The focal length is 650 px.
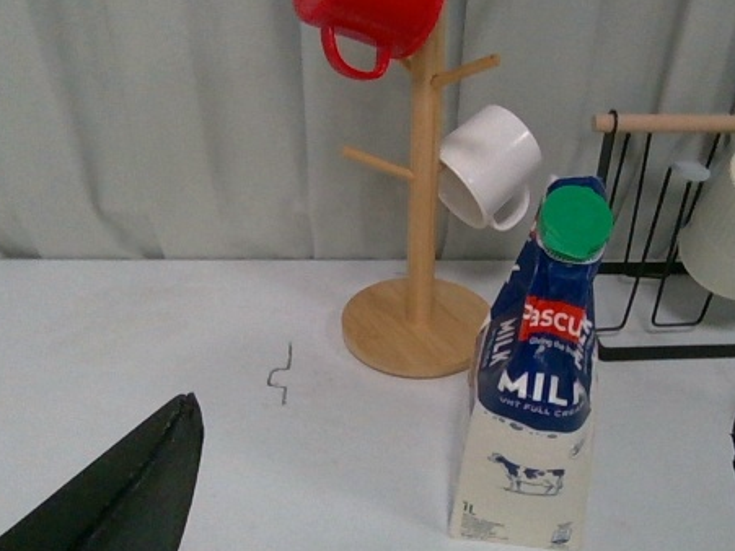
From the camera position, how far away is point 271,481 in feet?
1.359

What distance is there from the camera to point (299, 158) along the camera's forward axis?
0.562 metres

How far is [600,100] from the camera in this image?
0.531 m

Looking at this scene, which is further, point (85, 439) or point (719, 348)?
point (719, 348)

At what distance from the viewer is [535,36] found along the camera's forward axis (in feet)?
1.589

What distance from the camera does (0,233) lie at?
2.039ft

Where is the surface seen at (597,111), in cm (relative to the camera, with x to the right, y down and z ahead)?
(19.4, -13.8, 53.6)

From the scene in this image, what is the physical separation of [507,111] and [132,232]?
1.185 ft

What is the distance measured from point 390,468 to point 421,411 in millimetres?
55

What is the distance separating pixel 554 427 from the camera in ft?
0.989

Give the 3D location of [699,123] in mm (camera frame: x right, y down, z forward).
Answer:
(244, -112, 464)

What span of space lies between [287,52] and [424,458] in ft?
1.053

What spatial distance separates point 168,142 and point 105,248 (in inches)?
5.85

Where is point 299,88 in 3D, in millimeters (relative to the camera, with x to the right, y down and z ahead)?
(-55, -150, 525)

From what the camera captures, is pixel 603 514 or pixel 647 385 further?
pixel 647 385

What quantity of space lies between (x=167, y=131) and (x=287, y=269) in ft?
0.550

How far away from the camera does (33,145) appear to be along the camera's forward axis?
1.789ft

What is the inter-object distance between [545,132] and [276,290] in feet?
0.892

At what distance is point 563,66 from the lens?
50.0cm

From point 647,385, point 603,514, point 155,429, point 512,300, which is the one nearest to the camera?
point 155,429

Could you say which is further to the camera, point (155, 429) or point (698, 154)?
point (698, 154)

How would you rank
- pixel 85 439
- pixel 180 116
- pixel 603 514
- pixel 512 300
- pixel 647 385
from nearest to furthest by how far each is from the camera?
pixel 512 300 → pixel 603 514 → pixel 85 439 → pixel 647 385 → pixel 180 116

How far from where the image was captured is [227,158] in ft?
1.833
